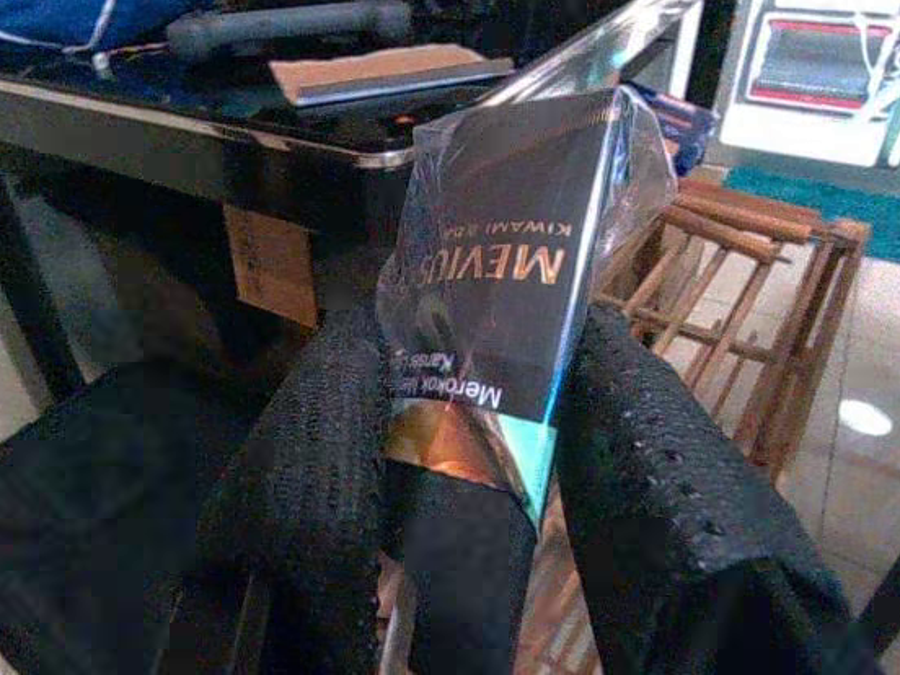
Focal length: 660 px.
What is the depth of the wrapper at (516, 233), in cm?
8.8
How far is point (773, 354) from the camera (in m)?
0.556
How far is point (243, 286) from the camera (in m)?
0.684
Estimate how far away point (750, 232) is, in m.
0.700
